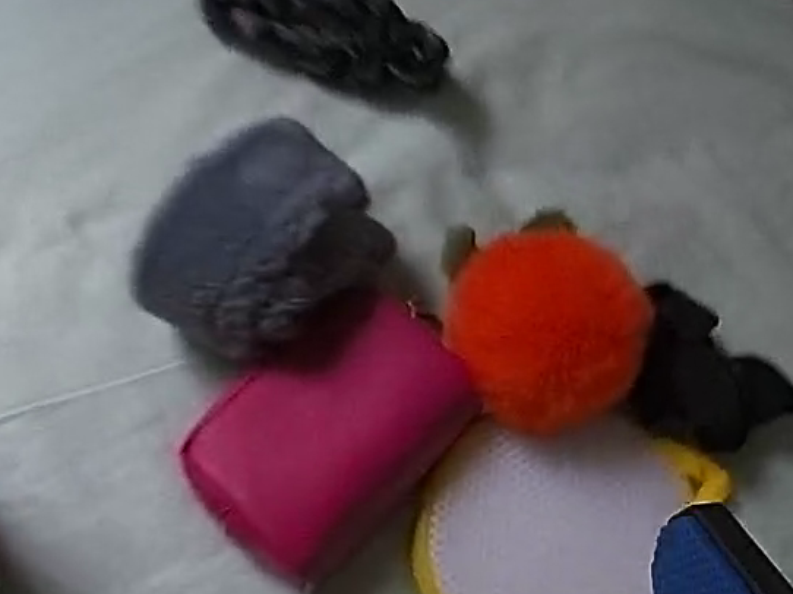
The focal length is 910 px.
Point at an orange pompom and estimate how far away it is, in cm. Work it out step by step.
Pixel: (550, 322)
Edge pixels: (495, 240), (605, 410)
Span in pixels = sqrt((605 - 495)^2 + (410 - 240)^2) = 202 px
True span: about 7.0 cm
Depth = focal length * true span / span in pixels = 910 * 7.0 / 202 = 31.5 cm
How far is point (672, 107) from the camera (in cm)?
40.0
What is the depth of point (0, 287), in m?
0.362
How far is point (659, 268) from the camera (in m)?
0.360
